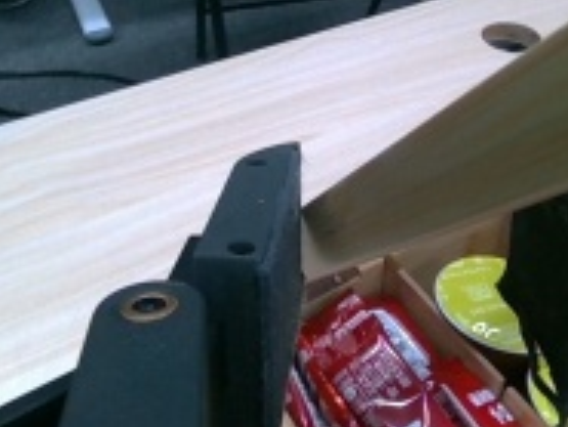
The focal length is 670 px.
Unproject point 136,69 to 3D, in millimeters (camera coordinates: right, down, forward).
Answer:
(-356, -355, 1656)

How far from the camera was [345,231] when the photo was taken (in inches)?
4.01

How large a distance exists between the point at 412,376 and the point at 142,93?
33.0cm

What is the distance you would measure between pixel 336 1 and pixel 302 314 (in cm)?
169.6

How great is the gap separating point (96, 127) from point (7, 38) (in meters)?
1.498

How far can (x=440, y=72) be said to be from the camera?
1.624 feet

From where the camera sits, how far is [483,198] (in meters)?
0.069

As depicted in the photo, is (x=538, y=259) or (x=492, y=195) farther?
(x=538, y=259)

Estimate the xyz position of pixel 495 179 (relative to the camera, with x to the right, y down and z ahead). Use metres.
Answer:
(0.022, -0.003, 0.066)

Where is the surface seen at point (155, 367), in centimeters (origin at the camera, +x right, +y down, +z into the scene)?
(-1.1, 1.4, 6.3)

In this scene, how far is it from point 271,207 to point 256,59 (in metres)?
0.444

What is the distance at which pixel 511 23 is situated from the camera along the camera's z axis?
1.790ft

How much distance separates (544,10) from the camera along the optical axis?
562 mm

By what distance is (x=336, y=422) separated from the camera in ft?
0.742

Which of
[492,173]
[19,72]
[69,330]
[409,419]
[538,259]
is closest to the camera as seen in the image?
[492,173]

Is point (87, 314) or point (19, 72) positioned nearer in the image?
point (87, 314)

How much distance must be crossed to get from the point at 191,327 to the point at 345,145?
1.236 feet

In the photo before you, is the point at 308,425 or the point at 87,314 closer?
the point at 308,425

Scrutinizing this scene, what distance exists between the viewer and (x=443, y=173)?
0.074 m

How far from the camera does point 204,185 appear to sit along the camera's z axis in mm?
413

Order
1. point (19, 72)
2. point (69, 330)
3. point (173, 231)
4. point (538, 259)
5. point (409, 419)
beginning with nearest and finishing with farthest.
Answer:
1. point (538, 259)
2. point (409, 419)
3. point (69, 330)
4. point (173, 231)
5. point (19, 72)

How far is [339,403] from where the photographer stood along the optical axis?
22.7 centimetres

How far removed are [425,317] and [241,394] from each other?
0.587 ft
